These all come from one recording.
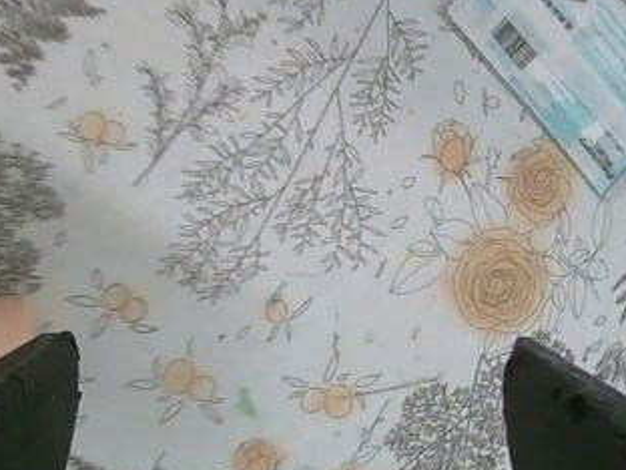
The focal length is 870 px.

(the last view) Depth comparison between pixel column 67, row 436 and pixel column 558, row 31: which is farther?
pixel column 558, row 31
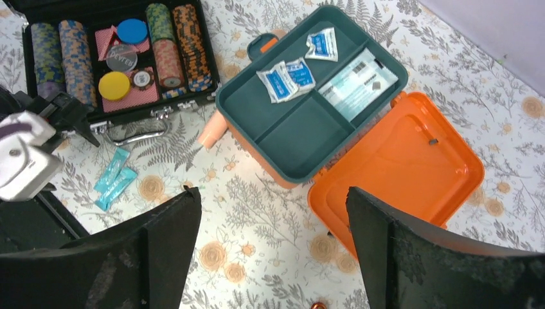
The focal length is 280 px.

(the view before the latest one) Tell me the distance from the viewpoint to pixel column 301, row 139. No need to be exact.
roughly 32 cm
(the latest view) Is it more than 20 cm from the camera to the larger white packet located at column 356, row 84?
yes
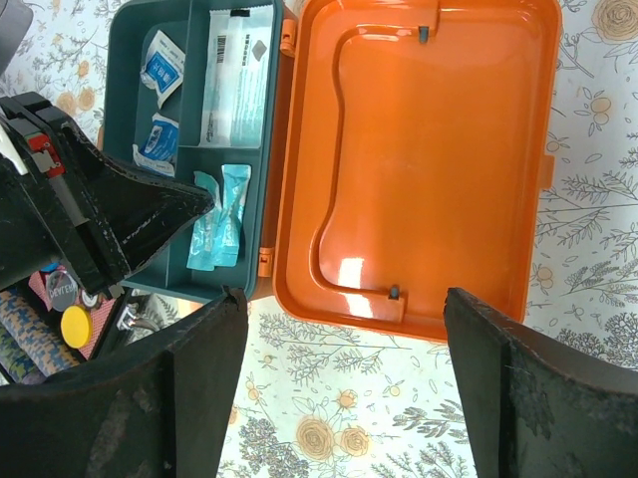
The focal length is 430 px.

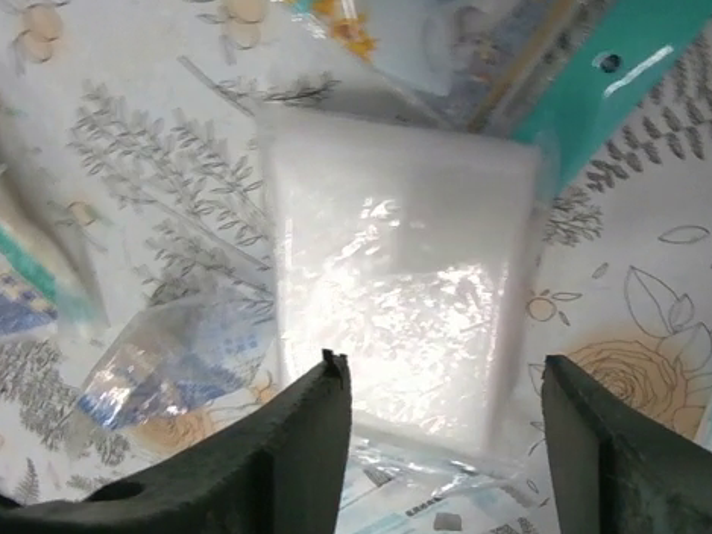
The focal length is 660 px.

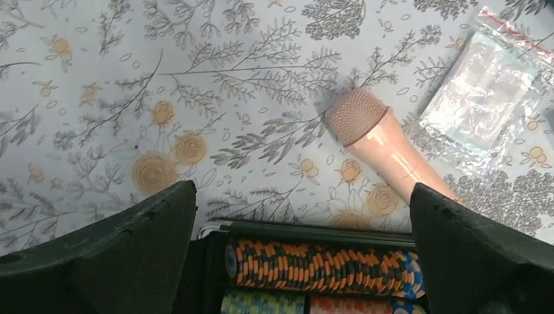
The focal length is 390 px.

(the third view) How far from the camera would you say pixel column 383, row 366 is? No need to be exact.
roughly 38 cm
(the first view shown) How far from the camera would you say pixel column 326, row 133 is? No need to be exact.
roughly 32 cm
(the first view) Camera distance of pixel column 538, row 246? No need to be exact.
roughly 34 cm
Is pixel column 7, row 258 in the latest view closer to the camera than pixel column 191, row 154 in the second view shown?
yes
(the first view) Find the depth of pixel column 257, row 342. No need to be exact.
roughly 32 cm
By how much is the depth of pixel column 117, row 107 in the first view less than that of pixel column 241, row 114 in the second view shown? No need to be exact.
6 cm
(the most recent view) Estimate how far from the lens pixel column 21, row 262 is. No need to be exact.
roughly 7 cm
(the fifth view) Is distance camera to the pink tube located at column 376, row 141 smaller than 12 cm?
no
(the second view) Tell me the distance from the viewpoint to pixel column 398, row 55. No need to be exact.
roughly 51 cm
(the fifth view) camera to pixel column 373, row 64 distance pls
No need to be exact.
roughly 32 cm
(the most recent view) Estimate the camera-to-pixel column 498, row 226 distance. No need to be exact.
roughly 9 cm
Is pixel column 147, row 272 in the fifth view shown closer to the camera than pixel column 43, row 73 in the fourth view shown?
yes
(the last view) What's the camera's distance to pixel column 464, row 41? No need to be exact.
roughly 32 cm
